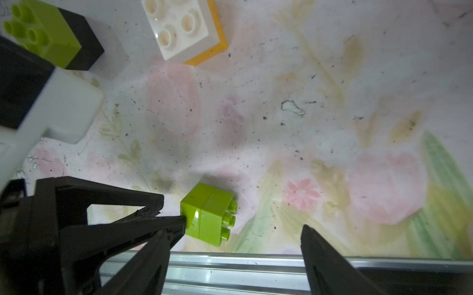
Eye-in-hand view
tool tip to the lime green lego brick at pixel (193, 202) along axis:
4.6 centimetres
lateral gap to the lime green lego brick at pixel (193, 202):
Left 3.7 centimetres
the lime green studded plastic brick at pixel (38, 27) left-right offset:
Left 13.9 centimetres
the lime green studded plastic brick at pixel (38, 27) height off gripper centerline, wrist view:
Up 10.6 centimetres
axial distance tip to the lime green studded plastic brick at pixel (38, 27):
7.6 centimetres
